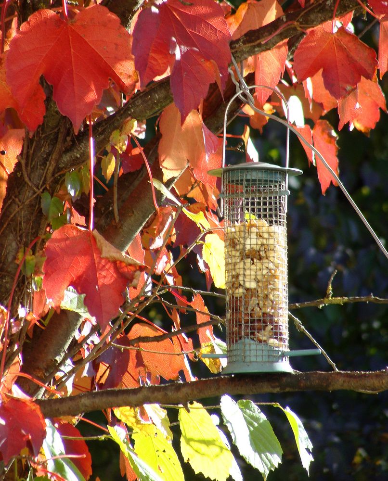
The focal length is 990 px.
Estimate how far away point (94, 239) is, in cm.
90.2
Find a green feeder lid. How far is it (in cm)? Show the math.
Pixel: (254, 169)
Edge pixels: (208, 170), (299, 169)
Apparent size = √((299 − 208)² + (170 − 169)²) = 91 px
Physical size ≈ 8.9 cm
Depth = focal length × physical size / apparent size = 990 × 8.9 / 91 = 96.8 cm
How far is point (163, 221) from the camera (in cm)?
108.2
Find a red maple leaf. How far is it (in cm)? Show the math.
Pixel: (69, 61)
Edge pixels: (8, 82), (130, 39)
Apparent size = √((130 − 8)² + (82 − 39)²) = 129 px
Physical size ≈ 11.7 cm
Depth = focal length × physical size / apparent size = 990 × 11.7 / 129 = 89.8 cm
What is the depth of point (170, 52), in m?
0.867
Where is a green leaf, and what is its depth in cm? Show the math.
Pixel: (300, 437)
Edge pixels: (287, 407), (308, 472)
Apparent size = √((308 − 287)² + (472 − 407)²) = 68 px
Physical size ≈ 6.9 cm
Depth = focal length × physical size / apparent size = 990 × 6.9 / 68 = 100.5 cm
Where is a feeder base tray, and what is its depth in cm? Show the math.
Pixel: (255, 358)
Edge pixels: (227, 356), (288, 361)
Apparent size = √((288 − 227)² + (361 − 356)²) = 61 px
Physical size ≈ 5.9 cm
Depth = focal length × physical size / apparent size = 990 × 5.9 / 61 = 95.8 cm
